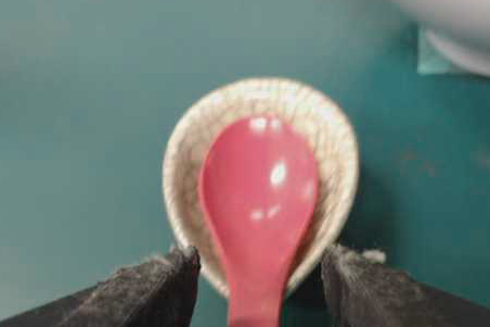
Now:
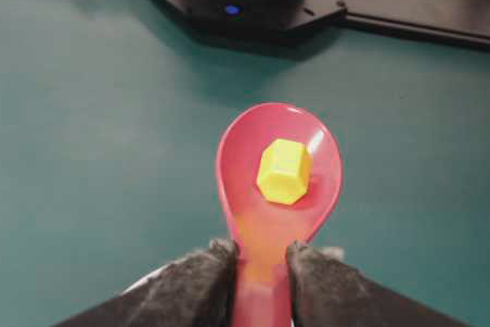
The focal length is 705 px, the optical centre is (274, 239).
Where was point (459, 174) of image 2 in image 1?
out of view
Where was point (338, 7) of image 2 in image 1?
out of view
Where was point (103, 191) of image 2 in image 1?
out of view
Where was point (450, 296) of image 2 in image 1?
out of view
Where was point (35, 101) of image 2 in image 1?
out of view
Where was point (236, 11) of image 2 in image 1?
out of view
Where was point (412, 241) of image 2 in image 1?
out of view
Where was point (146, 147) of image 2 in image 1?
out of view
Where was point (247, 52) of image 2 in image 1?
out of view
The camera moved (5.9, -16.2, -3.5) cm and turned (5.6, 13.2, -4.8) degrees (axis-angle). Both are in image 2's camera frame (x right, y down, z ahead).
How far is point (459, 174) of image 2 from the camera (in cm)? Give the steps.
Same point in image 1: out of view, so can't triangulate
Depth ≈ 54.8 cm
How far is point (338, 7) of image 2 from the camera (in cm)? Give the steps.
Same point in image 1: out of view, so can't triangulate
Depth ≈ 64.5 cm
